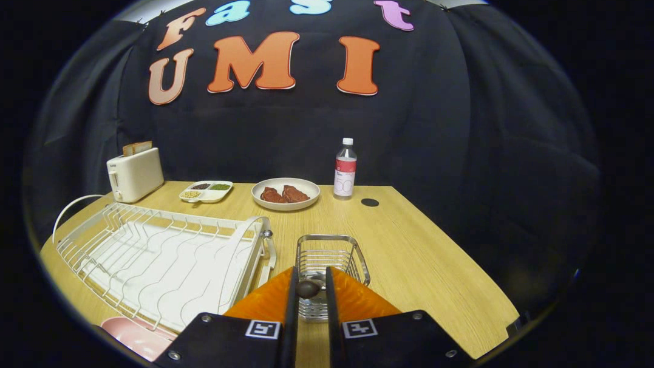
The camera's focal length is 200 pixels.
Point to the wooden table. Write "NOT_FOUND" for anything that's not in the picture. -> (432, 266)
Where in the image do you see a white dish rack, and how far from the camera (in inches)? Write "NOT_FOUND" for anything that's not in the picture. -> (158, 260), 8.6 in
